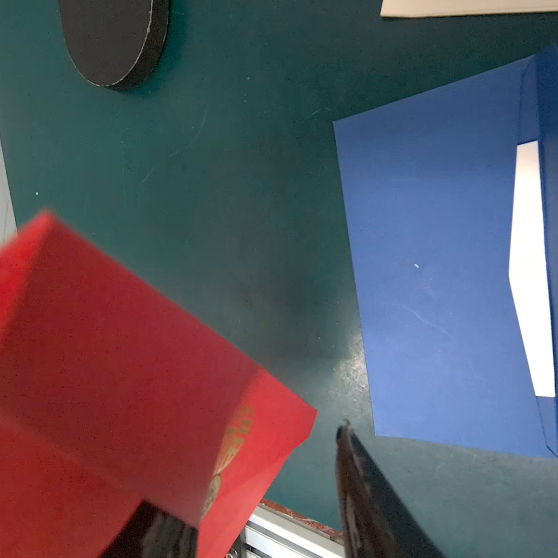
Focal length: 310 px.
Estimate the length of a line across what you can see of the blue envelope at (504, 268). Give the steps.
Real span ≈ 21.8 cm
Edges: (479, 74), (530, 456)
Span in pixels = √((530 - 479)² + (456 - 74)²) = 385 px
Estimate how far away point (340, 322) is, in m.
0.24
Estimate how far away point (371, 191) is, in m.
0.21
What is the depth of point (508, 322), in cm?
19.0
